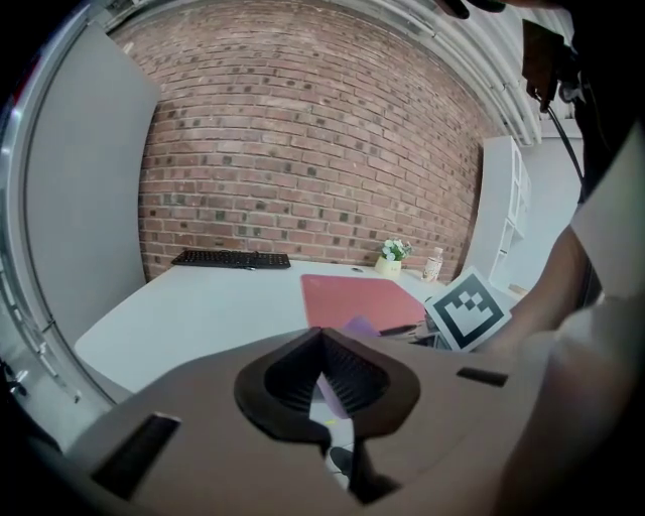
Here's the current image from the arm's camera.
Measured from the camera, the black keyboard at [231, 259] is 0.518 m away.
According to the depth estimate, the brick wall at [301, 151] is 0.576 m from the camera.
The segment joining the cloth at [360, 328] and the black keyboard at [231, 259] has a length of 0.507 m.
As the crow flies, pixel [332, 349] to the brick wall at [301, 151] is 0.709 m.
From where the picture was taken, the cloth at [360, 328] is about 0.211 m away.
